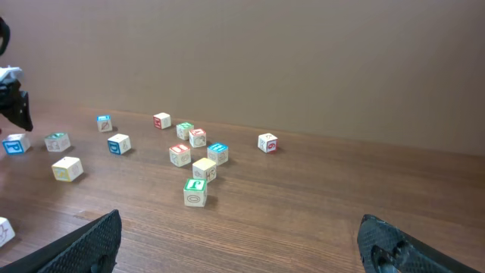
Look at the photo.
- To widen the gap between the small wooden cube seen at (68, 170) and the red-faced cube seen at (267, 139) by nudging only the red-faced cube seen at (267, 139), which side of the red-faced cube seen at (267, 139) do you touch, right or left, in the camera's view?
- Left.
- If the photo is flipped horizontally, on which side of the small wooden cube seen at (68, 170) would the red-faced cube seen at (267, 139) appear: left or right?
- Left.
